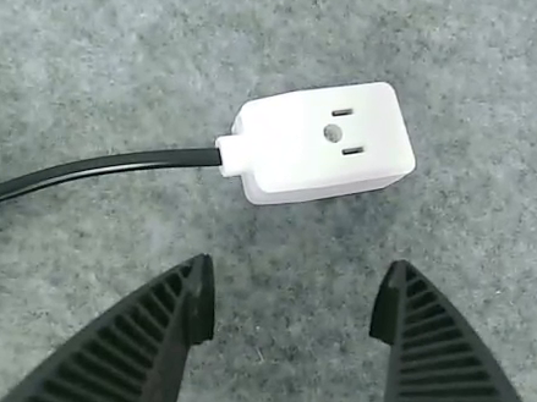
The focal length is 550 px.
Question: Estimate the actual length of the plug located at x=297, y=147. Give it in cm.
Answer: 5.6cm

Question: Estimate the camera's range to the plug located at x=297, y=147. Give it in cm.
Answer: 15.7cm

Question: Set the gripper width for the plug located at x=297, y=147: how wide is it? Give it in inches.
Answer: 1.2in

